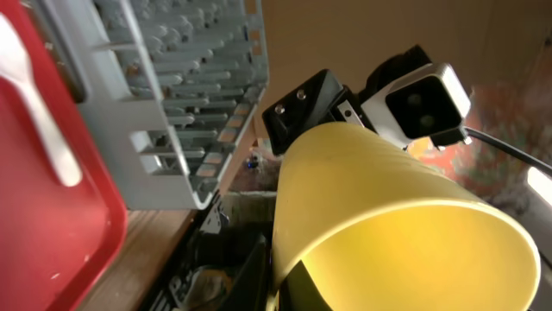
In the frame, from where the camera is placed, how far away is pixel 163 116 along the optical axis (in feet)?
0.904

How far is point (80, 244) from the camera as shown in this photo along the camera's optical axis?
0.967 feet

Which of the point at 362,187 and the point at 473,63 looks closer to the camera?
the point at 362,187

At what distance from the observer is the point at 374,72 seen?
283mm

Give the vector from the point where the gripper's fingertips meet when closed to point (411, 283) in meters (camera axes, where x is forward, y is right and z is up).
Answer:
(0.024, 0.059, -0.021)

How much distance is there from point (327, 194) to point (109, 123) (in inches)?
11.04

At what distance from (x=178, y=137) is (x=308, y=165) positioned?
1.203 feet

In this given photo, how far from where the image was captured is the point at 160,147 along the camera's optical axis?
0.311 metres

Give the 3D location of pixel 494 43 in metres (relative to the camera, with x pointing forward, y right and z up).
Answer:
(0.811, 0.640, 0.330)

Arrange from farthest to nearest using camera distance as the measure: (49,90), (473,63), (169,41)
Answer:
1. (473,63)
2. (169,41)
3. (49,90)

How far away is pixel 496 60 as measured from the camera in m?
0.838

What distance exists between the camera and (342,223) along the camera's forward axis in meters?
0.071

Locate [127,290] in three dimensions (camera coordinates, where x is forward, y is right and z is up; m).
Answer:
(0.369, -0.198, -0.178)

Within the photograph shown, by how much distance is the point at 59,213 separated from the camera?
27.1 centimetres

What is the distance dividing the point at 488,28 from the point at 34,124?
1.041 m

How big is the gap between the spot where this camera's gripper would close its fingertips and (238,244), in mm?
406

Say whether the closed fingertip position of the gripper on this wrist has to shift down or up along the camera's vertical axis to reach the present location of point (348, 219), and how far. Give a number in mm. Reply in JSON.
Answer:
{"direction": "up", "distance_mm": 18}

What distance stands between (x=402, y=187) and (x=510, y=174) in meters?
3.266

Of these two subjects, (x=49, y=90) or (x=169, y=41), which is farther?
(x=169, y=41)

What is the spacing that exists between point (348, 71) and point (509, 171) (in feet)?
8.433

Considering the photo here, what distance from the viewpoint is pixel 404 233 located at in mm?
129

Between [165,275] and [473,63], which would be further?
[473,63]

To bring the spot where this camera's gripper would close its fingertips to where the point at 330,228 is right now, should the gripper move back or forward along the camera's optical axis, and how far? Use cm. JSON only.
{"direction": "back", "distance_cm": 2.3}

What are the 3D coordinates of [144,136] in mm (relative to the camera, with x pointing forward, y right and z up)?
(304, -144, 21)

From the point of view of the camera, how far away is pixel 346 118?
22.6 cm

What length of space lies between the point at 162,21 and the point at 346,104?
334mm

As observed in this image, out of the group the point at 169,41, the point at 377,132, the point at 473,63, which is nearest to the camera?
the point at 377,132
